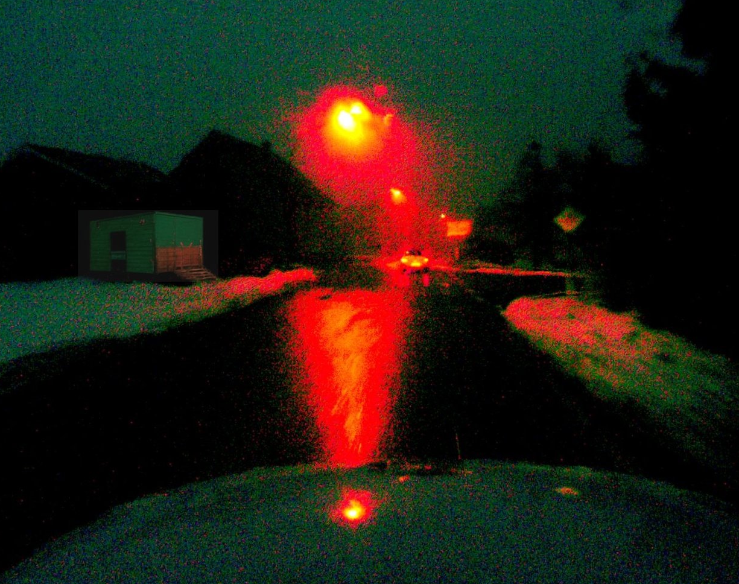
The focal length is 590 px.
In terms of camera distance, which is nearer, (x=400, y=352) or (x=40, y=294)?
(x=400, y=352)

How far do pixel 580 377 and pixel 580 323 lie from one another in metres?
3.65

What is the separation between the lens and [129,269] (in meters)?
26.5

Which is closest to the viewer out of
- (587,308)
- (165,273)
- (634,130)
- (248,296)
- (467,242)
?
(587,308)

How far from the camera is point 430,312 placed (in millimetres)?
13377

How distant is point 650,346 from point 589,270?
515 cm

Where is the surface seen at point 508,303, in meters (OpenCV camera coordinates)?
(3.57, 0.27, 14.46)

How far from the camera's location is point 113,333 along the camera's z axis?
35.4 ft

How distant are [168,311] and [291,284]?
28.0ft

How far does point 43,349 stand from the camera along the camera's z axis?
8.89 m

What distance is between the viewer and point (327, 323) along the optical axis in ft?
37.6

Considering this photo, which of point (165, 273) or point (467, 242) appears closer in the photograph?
point (165, 273)

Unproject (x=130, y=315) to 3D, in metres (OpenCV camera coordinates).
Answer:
(-5.19, 0.45, 13.52)

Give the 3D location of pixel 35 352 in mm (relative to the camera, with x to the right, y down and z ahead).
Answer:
(-4576, 787, 8646)

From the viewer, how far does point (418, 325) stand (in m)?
11.1

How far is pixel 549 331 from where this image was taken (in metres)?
9.90

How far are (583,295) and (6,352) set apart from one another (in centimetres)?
1095

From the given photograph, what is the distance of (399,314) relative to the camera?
519 inches

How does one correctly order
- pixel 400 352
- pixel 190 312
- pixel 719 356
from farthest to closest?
pixel 190 312
pixel 400 352
pixel 719 356

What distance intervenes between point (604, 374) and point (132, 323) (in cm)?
985

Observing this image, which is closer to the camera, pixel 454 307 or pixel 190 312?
pixel 190 312

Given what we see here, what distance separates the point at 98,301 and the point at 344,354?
12.2 m

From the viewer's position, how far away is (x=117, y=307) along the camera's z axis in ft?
50.6
